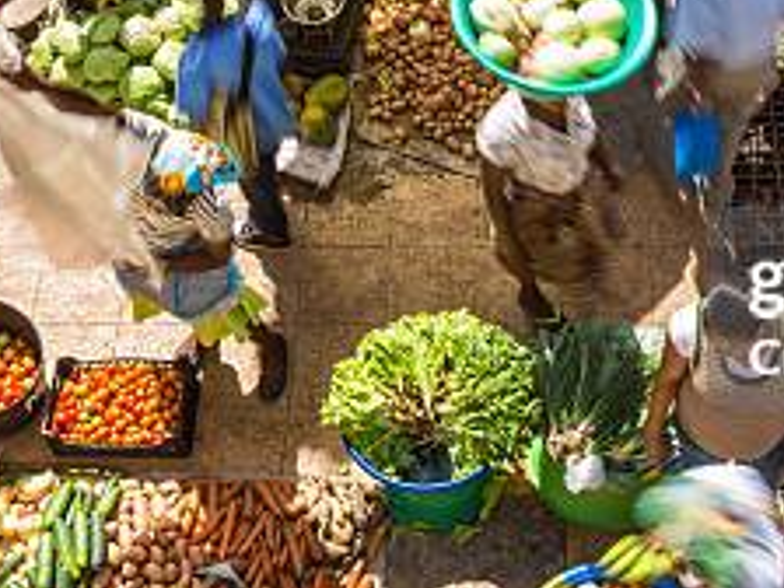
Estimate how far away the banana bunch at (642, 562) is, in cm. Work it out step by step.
Opposite edges: (598, 561), (677, 561)
Real size ~ 31.3 cm
Apparent size = 677 - 598 = 79 px
Focal length ~ 1530 px
Distance from the camera = focal length * real size / apparent size = 1530 * 31.3 / 79 = 606.2 cm
